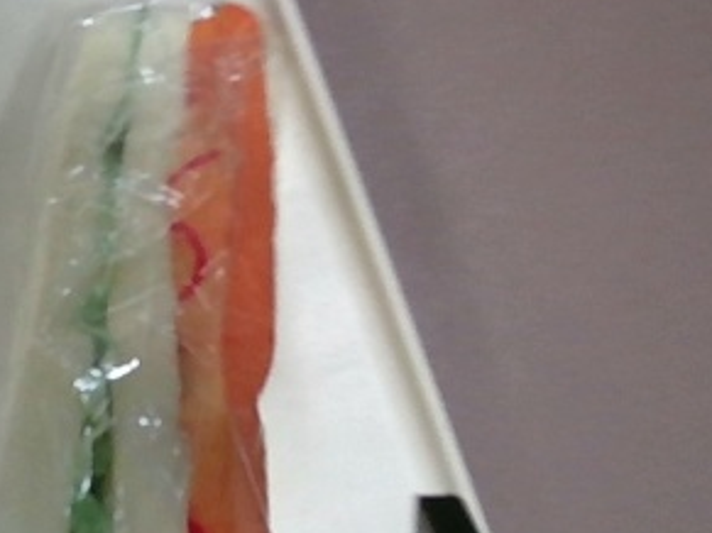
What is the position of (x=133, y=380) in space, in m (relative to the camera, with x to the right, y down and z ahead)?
(-0.039, 0.020, 0.164)

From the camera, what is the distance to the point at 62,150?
0.198 m

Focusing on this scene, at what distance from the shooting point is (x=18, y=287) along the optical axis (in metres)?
0.224

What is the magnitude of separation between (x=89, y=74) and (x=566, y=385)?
15.3 centimetres

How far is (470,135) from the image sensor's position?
250 millimetres

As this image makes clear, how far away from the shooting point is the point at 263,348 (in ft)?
0.618

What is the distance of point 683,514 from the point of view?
288mm

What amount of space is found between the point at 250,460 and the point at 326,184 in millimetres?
90

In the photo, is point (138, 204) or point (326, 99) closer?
point (138, 204)

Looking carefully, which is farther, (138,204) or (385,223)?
(385,223)

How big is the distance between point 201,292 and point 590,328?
0.132 meters

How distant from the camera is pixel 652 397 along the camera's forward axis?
0.913 ft

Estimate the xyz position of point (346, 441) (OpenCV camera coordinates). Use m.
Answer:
(-0.003, 0.046, 0.255)

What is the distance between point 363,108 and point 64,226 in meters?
0.089

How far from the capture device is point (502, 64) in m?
0.249

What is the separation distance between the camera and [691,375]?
11.03 inches

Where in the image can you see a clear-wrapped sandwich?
[135, 385]

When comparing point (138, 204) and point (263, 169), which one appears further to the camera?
point (263, 169)
